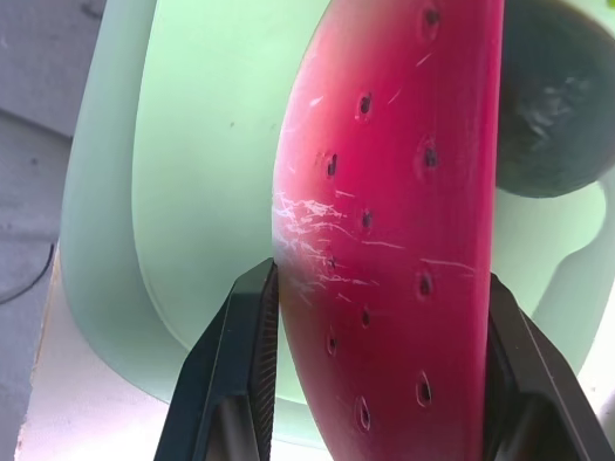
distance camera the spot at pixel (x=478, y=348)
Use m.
Looks like 0.085m.

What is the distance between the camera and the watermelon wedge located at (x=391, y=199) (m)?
Its depth is about 0.095m.

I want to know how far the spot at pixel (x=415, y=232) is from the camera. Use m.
0.091m or so.

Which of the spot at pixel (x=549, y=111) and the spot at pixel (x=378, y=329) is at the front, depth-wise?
It's the spot at pixel (x=378, y=329).

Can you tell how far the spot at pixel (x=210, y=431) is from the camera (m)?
The depth is 0.082m.

